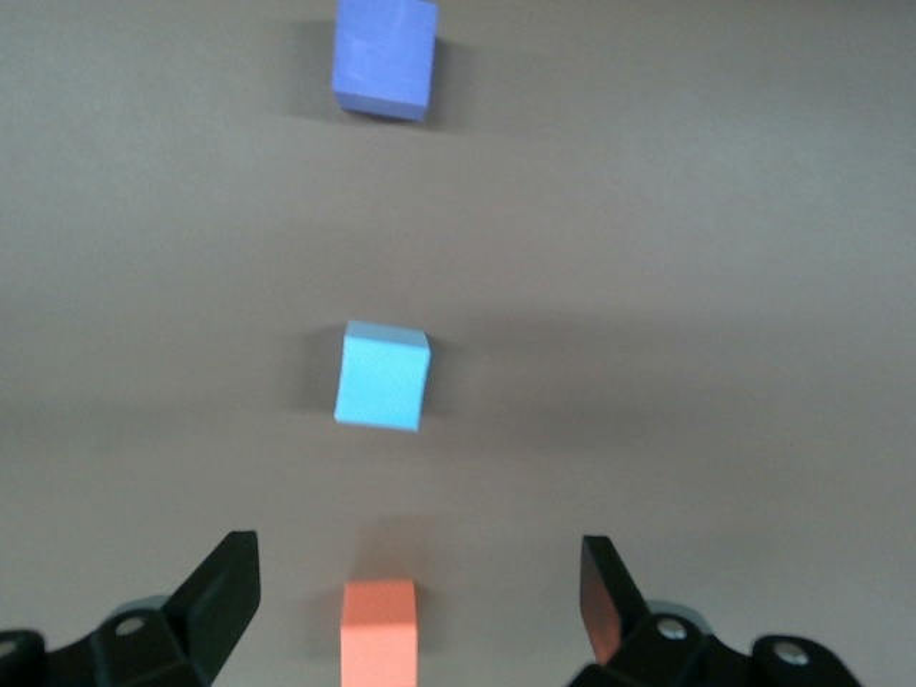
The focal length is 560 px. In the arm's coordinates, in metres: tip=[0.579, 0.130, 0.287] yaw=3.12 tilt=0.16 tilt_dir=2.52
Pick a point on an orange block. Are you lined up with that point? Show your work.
Orange block: at (379, 607)
Where the gripper would land: (399, 363)
Error right in the image ~ -0.023 m
Error up in the image ~ -0.218 m
Image right, in the arm's axes = (cos(yaw), sin(yaw)) = (cos(3.12), sin(3.12)) = (-1.000, 0.022)
Image up, in the arm's axes = (-sin(yaw), cos(yaw)) = (-0.022, -1.000)
Move = error right * image right + error up * image up = -0.023 * (-1.000, 0.022) + (-0.218) * (-0.022, -1.000) = (0.028, 0.217) m
Target = tip + move = (0.579, 0.130) + (0.028, 0.217) = (0.607, 0.347) m
Length of the move = sqrt(0.028**2 + 0.217**2) = 0.219 m
Lined up (within 0.02 m)? 0.219 >= 0.02, so no
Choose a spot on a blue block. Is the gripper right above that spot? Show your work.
Blue block: at (382, 36)
Where the gripper would land: (399, 363)
Error right in the image ~ -0.005 m
Error up in the image ~ 0.210 m
Image right, in the arm's axes = (cos(yaw), sin(yaw)) = (cos(3.12), sin(3.12)) = (-1.000, 0.022)
Image up, in the arm's axes = (-sin(yaw), cos(yaw)) = (-0.022, -1.000)
Move = error right * image right + error up * image up = -0.005 * (-1.000, 0.022) + 0.210 * (-0.022, -1.000) = (0.000, -0.210) m
Target = tip + move = (0.579, 0.130) + (0.000, -0.210) = (0.579, -0.080) m
Length of the move = sqrt(0.000**2 + (-0.210)**2) = 0.210 m
Lined up (within 0.02 m)? 0.210 >= 0.02, so no
